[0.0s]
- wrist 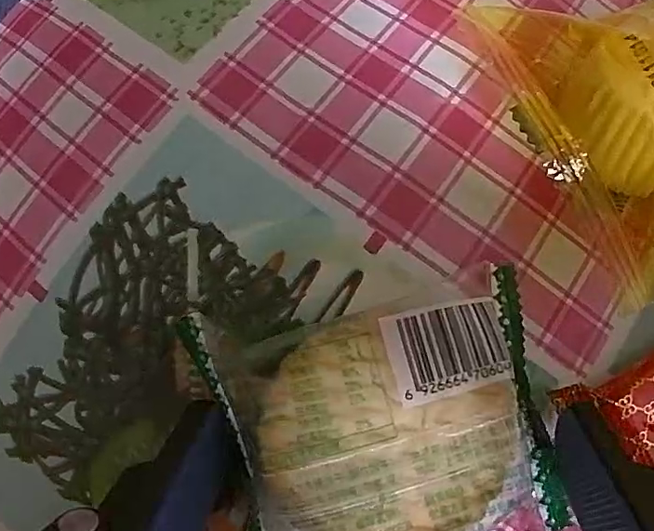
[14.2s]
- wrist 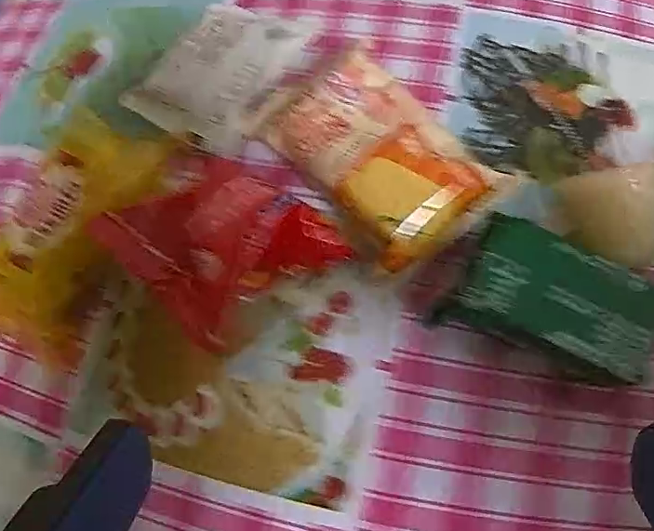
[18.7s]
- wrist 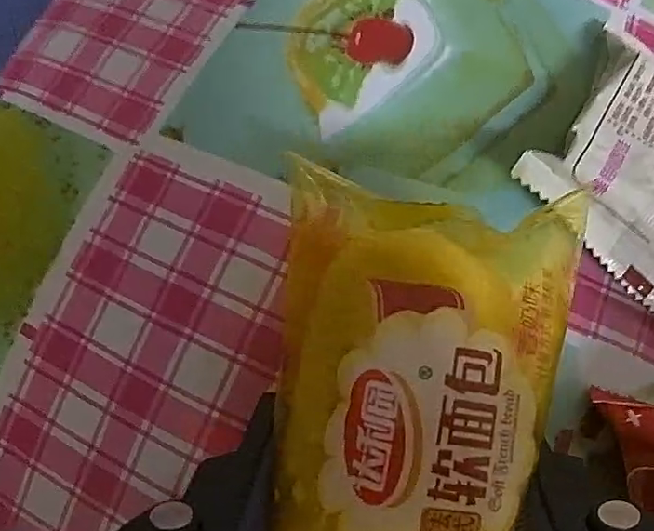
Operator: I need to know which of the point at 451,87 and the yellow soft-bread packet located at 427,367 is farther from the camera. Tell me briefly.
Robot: The point at 451,87, I'd say.
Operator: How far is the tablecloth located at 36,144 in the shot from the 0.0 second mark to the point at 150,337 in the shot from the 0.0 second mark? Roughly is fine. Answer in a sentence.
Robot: It comes to 0.06 m.
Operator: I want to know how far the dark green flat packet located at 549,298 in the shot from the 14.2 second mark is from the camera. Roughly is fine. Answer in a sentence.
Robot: Its depth is about 0.18 m.
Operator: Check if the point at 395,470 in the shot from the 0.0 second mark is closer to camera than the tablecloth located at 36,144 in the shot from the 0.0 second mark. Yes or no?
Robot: Yes.
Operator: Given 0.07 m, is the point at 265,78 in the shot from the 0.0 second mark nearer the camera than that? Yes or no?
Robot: No.
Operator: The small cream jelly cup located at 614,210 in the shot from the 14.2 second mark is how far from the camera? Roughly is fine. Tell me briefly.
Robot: Depth: 0.18 m.
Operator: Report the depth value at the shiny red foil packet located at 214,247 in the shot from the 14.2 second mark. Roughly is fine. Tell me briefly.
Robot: Somewhere near 0.17 m.
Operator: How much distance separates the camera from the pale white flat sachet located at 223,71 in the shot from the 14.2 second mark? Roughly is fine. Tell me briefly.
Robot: Close to 0.24 m.
